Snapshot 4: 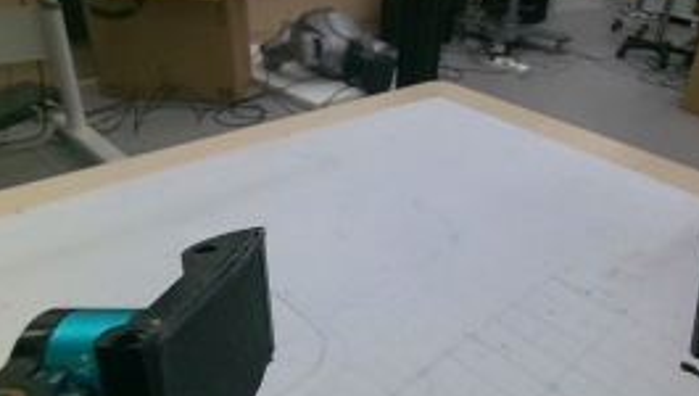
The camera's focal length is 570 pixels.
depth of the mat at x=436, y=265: 34 centimetres
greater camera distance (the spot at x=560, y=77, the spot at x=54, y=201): The spot at x=560, y=77
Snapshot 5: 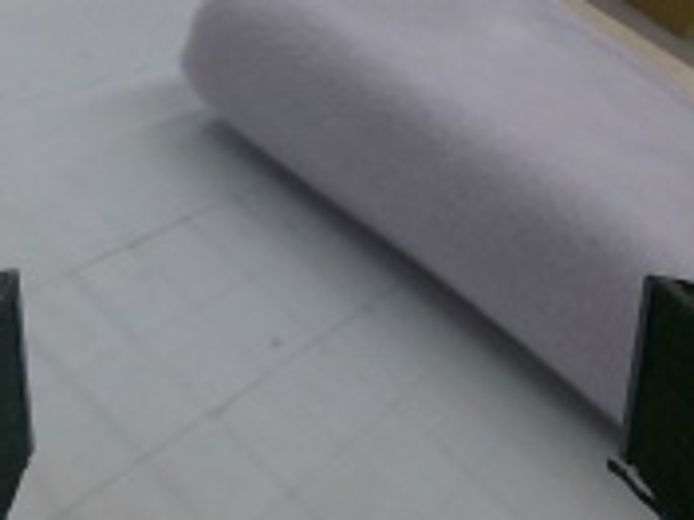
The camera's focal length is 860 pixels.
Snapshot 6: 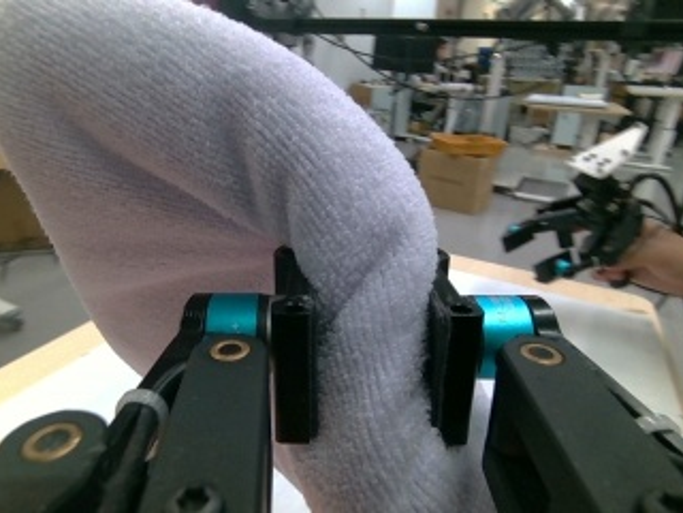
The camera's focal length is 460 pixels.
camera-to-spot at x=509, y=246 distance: 56 centimetres
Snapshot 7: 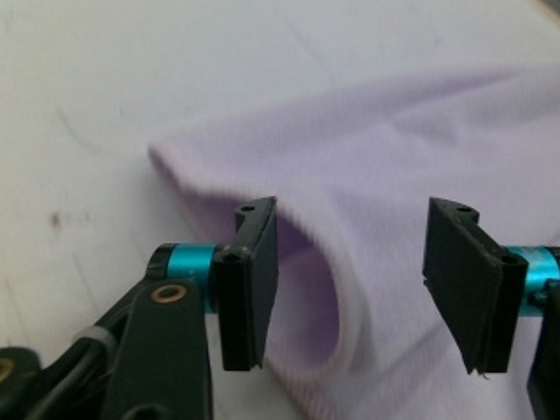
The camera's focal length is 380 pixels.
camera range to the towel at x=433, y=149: 20 centimetres
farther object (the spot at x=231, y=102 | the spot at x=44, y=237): The spot at x=231, y=102
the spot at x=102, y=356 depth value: 7 centimetres
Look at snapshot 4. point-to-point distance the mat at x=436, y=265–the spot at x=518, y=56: 316 centimetres
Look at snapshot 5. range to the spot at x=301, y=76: 23 centimetres
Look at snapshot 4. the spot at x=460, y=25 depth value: 337 centimetres
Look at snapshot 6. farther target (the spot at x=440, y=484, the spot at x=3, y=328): The spot at x=3, y=328
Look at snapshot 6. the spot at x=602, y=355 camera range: 50 centimetres
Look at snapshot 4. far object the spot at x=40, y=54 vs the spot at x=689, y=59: The spot at x=689, y=59
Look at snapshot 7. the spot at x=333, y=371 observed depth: 10 centimetres
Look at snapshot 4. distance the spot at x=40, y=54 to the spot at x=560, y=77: 228 centimetres
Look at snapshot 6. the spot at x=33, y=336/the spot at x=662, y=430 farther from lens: The spot at x=33, y=336
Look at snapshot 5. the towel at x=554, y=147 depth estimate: 23 centimetres
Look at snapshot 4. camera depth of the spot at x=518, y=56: 324 centimetres
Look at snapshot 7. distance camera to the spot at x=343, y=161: 18 centimetres
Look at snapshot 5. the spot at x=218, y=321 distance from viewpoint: 20 centimetres
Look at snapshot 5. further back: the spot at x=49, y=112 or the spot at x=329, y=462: The spot at x=49, y=112
